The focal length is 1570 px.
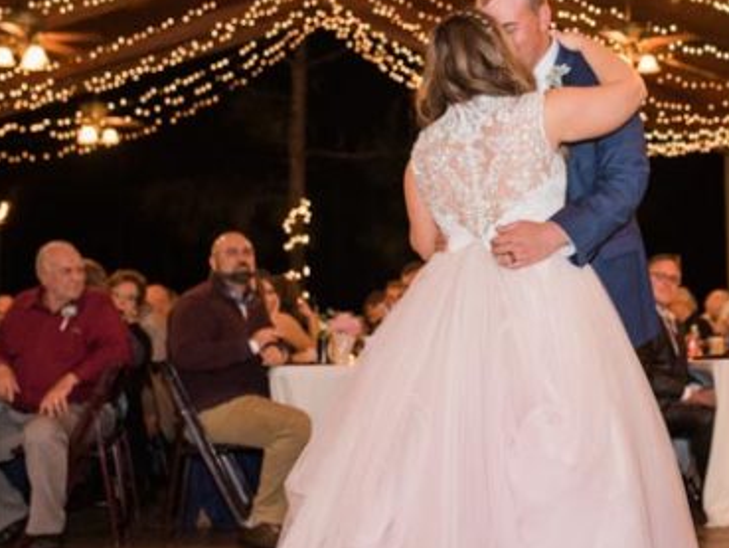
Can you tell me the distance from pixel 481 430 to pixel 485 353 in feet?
0.48

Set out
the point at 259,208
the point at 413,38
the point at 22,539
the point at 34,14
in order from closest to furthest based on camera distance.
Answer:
the point at 22,539 → the point at 34,14 → the point at 413,38 → the point at 259,208

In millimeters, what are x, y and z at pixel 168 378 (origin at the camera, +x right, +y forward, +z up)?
(-771, 6361, -413)

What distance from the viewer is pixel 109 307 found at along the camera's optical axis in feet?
21.2

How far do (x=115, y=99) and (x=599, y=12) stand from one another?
7.61 meters

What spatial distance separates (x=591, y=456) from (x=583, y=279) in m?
0.37

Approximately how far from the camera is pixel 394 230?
1974 cm

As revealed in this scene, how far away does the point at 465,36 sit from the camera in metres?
3.02

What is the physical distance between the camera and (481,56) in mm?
3007

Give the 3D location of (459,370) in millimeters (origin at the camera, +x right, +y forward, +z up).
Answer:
(177, 2949, -181)

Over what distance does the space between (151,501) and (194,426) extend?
88.0 inches

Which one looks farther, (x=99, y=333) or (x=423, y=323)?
(x=99, y=333)

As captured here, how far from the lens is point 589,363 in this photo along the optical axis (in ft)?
9.55

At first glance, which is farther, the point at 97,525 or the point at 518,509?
the point at 97,525

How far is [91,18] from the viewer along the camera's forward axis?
553 inches

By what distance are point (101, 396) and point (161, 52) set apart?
10.5m

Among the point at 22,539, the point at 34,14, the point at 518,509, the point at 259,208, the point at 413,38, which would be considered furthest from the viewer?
the point at 259,208

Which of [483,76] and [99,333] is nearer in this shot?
[483,76]

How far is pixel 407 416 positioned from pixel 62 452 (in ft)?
11.5

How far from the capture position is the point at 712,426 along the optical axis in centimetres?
665

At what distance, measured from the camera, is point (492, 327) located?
2.97m

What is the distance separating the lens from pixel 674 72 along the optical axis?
48.5 feet

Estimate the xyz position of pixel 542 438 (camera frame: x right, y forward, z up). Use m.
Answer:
(0.32, 2.86, -0.30)
